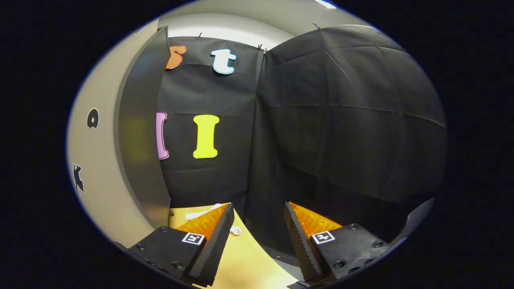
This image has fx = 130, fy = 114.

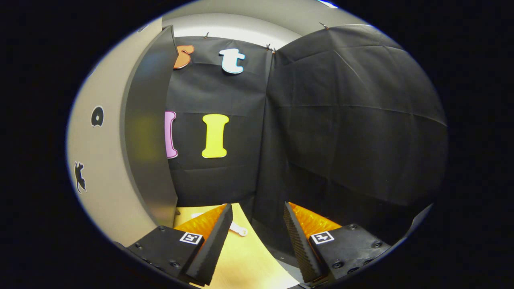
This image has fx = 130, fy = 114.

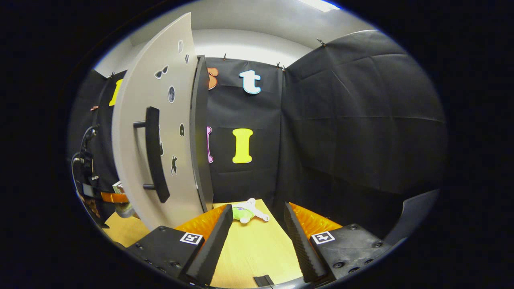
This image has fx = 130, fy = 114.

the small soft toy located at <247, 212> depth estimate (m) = 0.627
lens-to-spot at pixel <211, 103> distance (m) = 0.835
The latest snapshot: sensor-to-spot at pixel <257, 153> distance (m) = 1.013
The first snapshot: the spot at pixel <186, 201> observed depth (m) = 0.698
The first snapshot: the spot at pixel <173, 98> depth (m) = 0.552
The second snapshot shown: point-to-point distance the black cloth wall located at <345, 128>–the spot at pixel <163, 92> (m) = 0.735
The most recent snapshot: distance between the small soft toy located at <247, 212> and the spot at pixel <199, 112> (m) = 0.619
